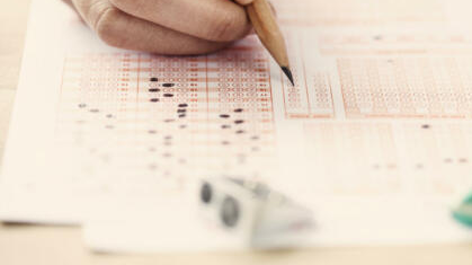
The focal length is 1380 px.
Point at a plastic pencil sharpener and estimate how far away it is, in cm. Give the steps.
Pixel: (251, 210)
Edges: (198, 194), (310, 227)
Apparent span = √((310 − 198)² + (227 − 194)²) = 117 px
Actual span ≈ 3.0 cm
Distance = focal length × actual span / apparent span = 1380 × 3.0 / 117 = 35.4 cm
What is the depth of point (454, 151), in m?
0.386
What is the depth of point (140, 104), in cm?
39.6
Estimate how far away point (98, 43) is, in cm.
42.4
